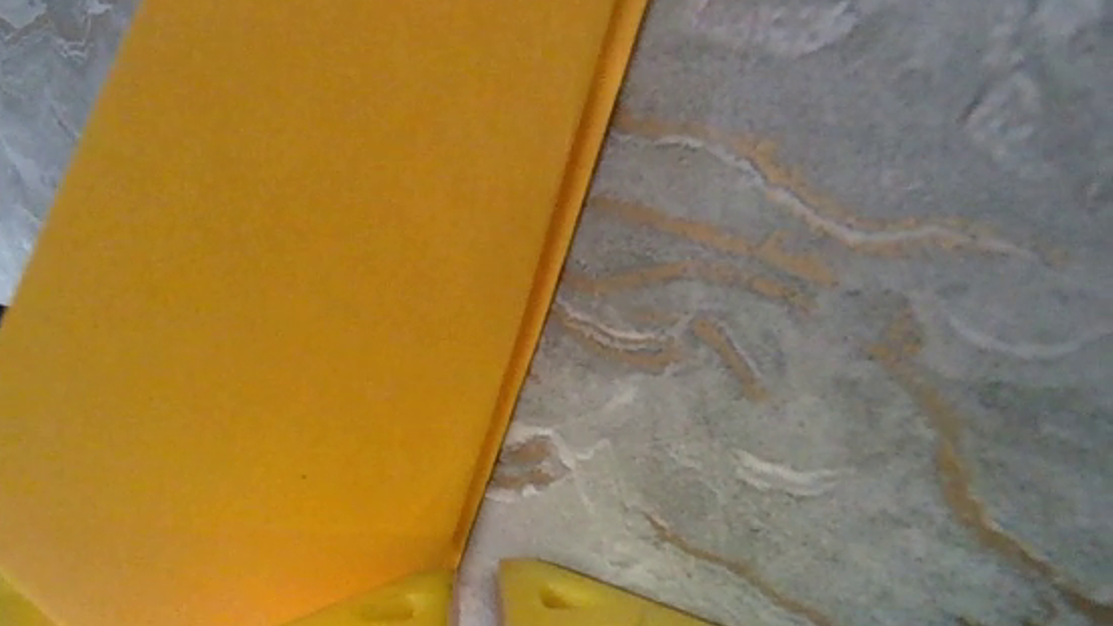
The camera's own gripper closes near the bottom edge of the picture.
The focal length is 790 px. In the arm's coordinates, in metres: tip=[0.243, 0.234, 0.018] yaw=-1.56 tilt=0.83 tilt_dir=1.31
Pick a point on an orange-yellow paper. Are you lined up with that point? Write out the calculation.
Orange-yellow paper: at (431, 101)
Spot straight below the gripper: (506, 587)
Offset right in the image ≈ 0.007 m (as if seen from straight overhead; perspective puts the point's pixel left of the landing spot)
Offset up in the image ≈ 0.058 m
Image right, in the arm's axes = (cos(yaw), sin(yaw)) = (cos(-1.56), sin(-1.56)) = (0.011, -1.000)
Image up, in the arm's axes = (-sin(yaw), cos(yaw)) = (1.000, 0.011)
Move = offset right × image right + offset up × image up = 0.007 × (0.011, -1.000) + 0.058 × (1.000, 0.011) = (0.058, -0.006) m
Target = tip + move = (0.243, 0.234) + (0.058, -0.006) = (0.301, 0.228) m
Distance to move = √(0.058² + (-0.006)²) = 0.058 m
Lined up (within 0.02 m)? 0.058 ≥ 0.02, so no
